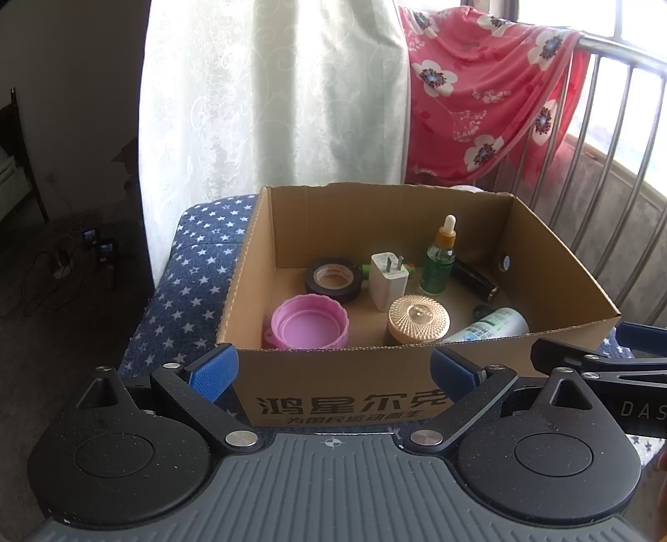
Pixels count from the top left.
Question: Point <467, 129> and point <351, 55>: which one is nearer to the camera?
Answer: point <351, 55>

Question: Please tell me the depth of the white curtain at <271, 96> as seen from the camera. Report lengths in millimeters.
Answer: about 778 millimeters

Question: nearer the camera? point <309, 268> or point <370, 480>
Answer: point <370, 480>

Question: The white curtain at <271, 96> is how far from point <351, 55>? Report lengths in millimeters.
Answer: about 343 millimeters

